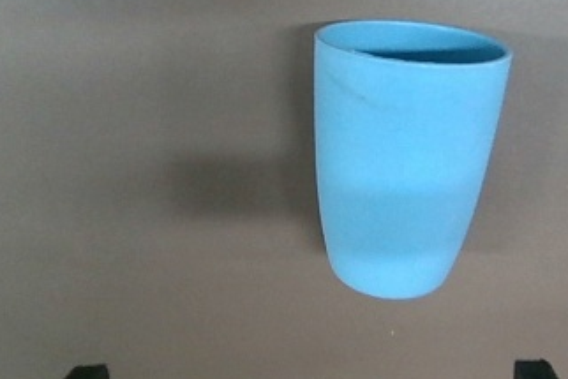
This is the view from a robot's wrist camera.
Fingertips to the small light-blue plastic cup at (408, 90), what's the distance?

4.3 inches.

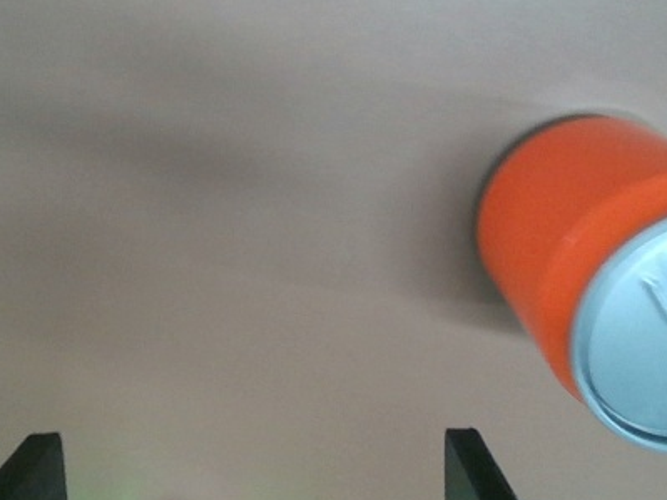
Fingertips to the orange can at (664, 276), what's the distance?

11.6 inches.

